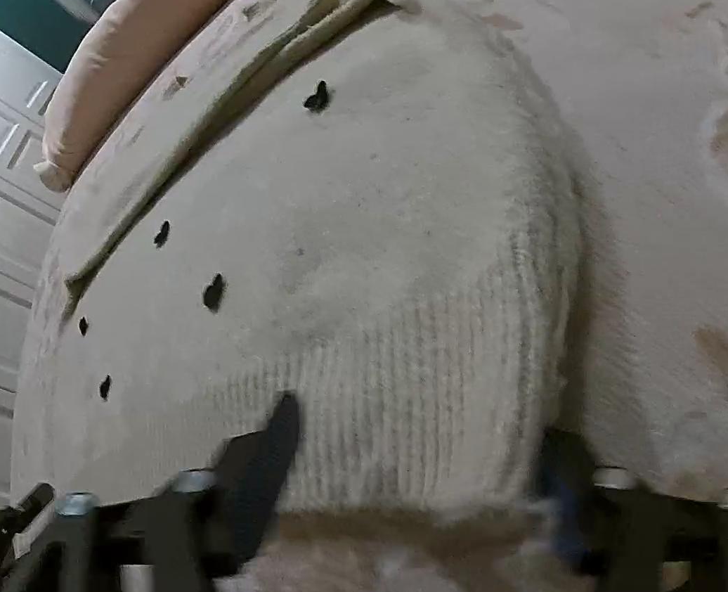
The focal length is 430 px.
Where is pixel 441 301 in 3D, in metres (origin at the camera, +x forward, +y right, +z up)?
(0.127, 0.023, -0.002)

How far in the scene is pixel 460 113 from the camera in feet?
0.513

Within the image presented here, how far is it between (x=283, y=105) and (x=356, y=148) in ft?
0.321

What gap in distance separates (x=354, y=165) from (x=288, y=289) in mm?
62

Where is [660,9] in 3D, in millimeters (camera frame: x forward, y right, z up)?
(126, 129, 128)

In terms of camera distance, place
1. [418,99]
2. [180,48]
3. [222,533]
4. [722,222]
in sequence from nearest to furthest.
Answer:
[222,533], [722,222], [418,99], [180,48]

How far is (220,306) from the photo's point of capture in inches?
8.28

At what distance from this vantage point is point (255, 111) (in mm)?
281

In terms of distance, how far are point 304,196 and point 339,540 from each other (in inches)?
5.85

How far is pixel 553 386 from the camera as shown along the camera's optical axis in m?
0.103

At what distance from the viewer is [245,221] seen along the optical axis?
0.740 feet

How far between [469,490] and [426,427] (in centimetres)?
2.2

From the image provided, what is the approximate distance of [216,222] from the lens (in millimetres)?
248

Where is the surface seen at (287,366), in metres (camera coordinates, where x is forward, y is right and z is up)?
(0.161, -0.029, -0.027)

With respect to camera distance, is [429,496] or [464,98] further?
[464,98]

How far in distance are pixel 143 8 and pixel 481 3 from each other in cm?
78.8

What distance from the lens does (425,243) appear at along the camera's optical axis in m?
0.142

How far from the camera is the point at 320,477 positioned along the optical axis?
0.439 feet

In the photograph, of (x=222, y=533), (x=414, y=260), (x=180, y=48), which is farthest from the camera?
(x=180, y=48)

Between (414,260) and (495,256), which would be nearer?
(495,256)

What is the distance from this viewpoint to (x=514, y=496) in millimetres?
94

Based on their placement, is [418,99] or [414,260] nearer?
[414,260]

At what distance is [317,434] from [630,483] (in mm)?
99
